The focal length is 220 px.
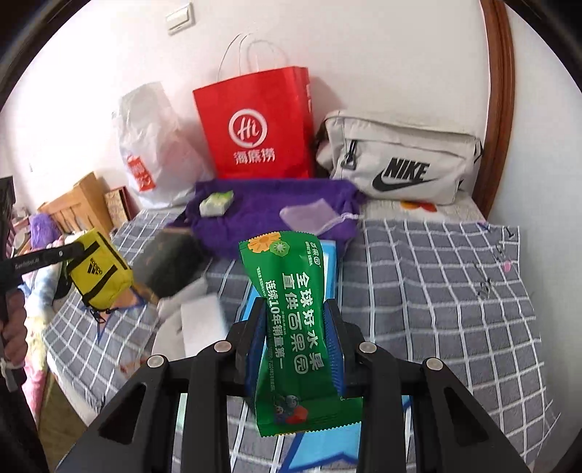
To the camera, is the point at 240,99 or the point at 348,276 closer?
the point at 348,276

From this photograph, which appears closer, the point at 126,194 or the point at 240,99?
the point at 240,99

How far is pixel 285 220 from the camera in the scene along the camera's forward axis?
39.9 cm

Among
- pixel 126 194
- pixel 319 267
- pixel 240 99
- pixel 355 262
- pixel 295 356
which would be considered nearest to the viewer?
pixel 295 356

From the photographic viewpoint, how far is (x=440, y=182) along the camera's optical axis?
368 mm

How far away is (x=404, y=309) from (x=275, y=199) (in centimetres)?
33.0

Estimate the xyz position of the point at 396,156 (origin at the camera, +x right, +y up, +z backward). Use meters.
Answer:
(0.191, 0.171, -0.367)

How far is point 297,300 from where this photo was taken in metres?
0.117

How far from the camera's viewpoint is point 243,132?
414 millimetres

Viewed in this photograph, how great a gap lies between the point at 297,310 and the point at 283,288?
1.4 cm

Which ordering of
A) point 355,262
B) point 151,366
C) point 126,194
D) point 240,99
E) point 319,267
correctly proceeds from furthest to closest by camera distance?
point 126,194
point 240,99
point 355,262
point 319,267
point 151,366

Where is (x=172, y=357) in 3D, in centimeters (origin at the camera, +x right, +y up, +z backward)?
(-13.7, -12.3, -20.3)

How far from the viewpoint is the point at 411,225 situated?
1.200 ft

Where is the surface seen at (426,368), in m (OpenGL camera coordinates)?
(0.046, -0.042, -0.061)

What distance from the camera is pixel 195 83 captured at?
17.02 inches

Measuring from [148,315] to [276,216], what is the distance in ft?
0.940

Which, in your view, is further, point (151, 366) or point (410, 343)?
point (410, 343)

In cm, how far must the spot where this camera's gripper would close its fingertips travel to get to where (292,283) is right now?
1.9

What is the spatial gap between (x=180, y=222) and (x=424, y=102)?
2.015 feet

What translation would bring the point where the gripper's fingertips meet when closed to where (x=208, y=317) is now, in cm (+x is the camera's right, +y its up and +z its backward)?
(-9.5, -4.0, -9.6)

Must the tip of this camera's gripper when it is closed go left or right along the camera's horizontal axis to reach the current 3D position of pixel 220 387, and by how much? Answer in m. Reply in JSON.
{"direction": "left", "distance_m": 0.024}

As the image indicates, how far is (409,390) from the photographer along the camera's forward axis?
0.061 m

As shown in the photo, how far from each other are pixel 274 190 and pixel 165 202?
0.285 meters

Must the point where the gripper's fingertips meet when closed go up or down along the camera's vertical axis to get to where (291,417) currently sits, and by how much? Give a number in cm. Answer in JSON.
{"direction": "down", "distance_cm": 4.1}

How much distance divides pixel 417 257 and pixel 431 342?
144 mm

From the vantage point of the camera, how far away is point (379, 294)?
273mm

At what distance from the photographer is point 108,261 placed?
0.651 ft
